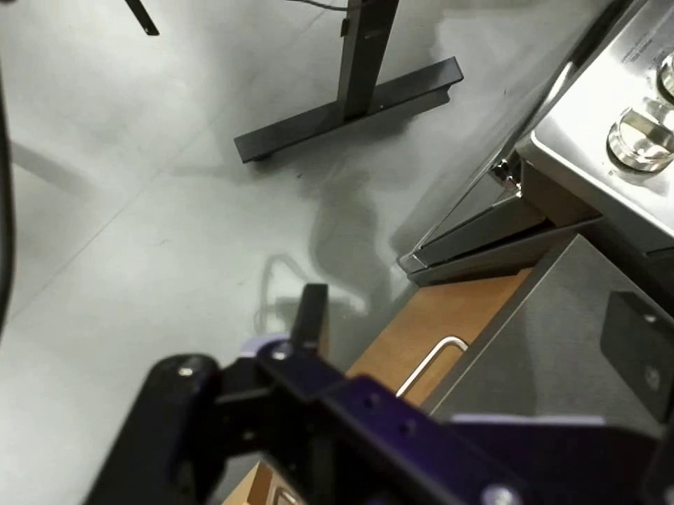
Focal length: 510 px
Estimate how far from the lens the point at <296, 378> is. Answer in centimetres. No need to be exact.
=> roughly 11 centimetres
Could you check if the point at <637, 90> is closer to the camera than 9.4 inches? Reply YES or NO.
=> NO
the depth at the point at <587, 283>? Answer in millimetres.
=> roughly 409 millimetres
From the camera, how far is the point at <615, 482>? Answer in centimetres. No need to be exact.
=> roughly 8 centimetres
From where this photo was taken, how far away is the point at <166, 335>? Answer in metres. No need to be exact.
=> roughly 1.30 metres
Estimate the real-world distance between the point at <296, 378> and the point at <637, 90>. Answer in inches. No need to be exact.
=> roughly 15 inches
